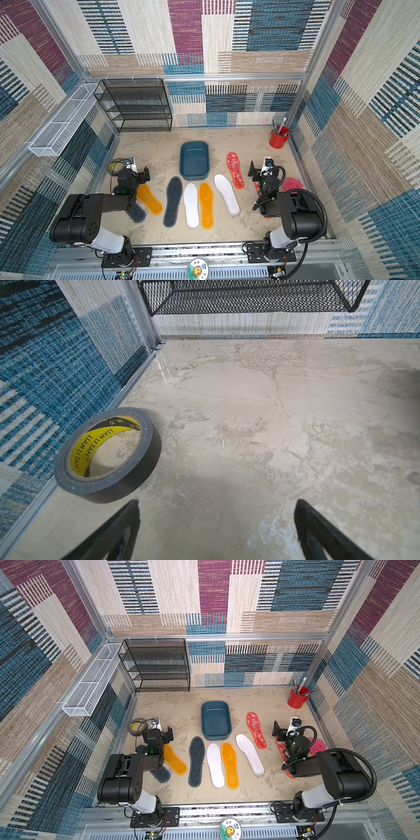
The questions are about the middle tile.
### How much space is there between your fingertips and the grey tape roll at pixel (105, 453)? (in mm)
182 millimetres.

